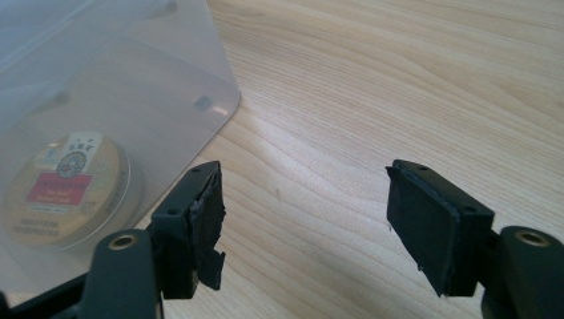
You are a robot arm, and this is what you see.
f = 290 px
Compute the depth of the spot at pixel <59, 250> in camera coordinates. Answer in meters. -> About 0.137 meters.
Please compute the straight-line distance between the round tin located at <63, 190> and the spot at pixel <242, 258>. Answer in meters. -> About 0.088 meters.
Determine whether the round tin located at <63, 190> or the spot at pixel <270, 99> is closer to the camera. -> The round tin located at <63, 190>.
